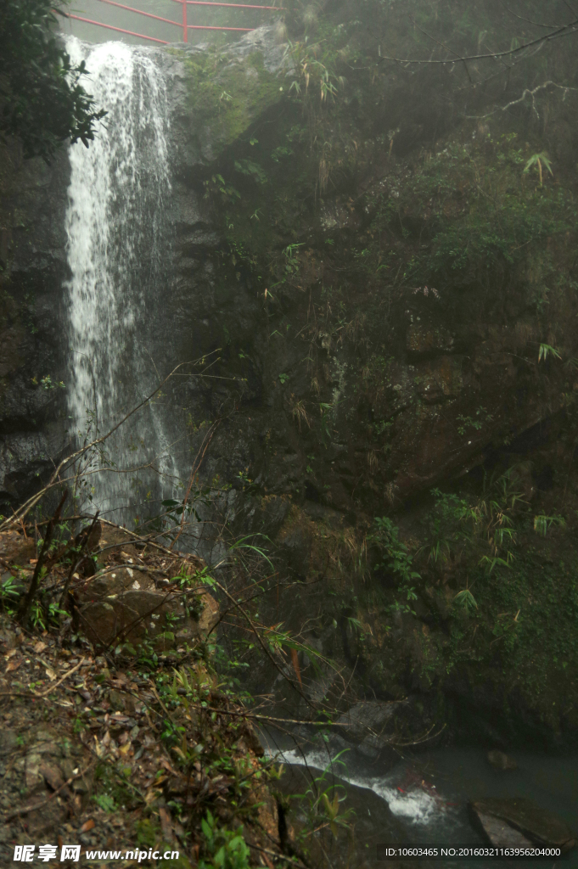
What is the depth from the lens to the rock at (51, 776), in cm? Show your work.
Edges: (42, 763), (60, 787)
Physical span across the line of sight ≈ 13.5 cm
Span in the image = √((60 - 42)² + (787 - 763)²) = 30 px
Focal length ≈ 650 px
Depth = focal length × physical span / span in the image = 650 × 13.5 / 30 = 292.5 cm
